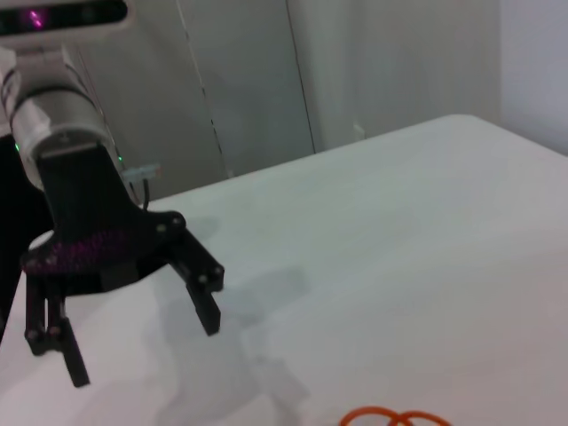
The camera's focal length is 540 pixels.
Which of the surface at (254, 75) and the surface at (374, 41) is at the front, depth-wise?
Pretty sure it's the surface at (374, 41).

please estimate depth for the surface at (283, 327)
It's about 45 cm away.

Nearer to camera: the surface at (408, 91), or the surface at (439, 408)?
Should be the surface at (439, 408).

Which is the far one, the surface at (335, 262) or the surface at (13, 197)?
Probably the surface at (13, 197).

